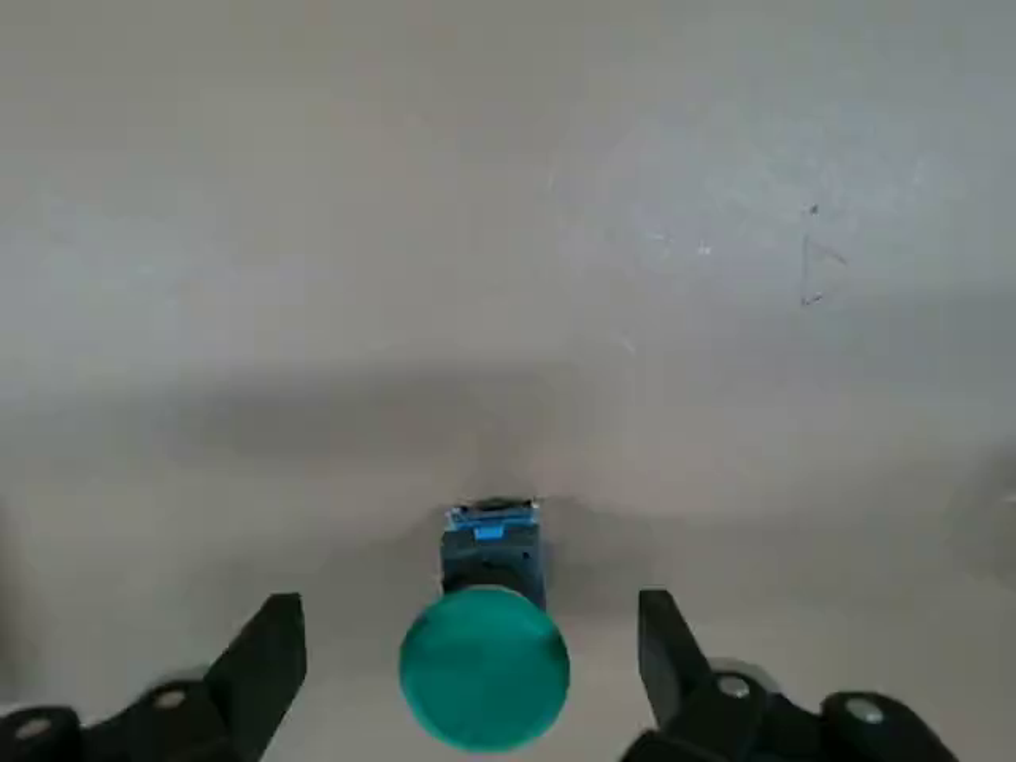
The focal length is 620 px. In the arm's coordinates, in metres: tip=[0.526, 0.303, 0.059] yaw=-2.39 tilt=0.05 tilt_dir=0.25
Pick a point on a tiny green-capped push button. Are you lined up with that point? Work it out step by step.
Tiny green-capped push button: pixel (484, 662)
Spot straight below the gripper: (476, 599)
Gap right in the image ≈ 0.004 m
Gap up in the image ≈ -0.003 m
Image right, in the arm's axes = (cos(yaw), sin(yaw)) = (cos(-2.39), sin(-2.39)) = (-0.731, -0.683)
Image up, in the arm's axes = (-sin(yaw), cos(yaw)) = (0.683, -0.731)
Move = gap right × image right + gap up × image up = 0.004 × (-0.731, -0.683) + (-0.003) × (0.683, -0.731) = (-0.005, -0.001) m
Goal = tip + move = (0.526, 0.303) + (-0.005, -0.001) = (0.521, 0.302) m
Distance to move = √((-0.005)² + (-0.001)²) = 0.005 m
Lined up (within 0.02 m)? 0.005 < 0.02, so yes
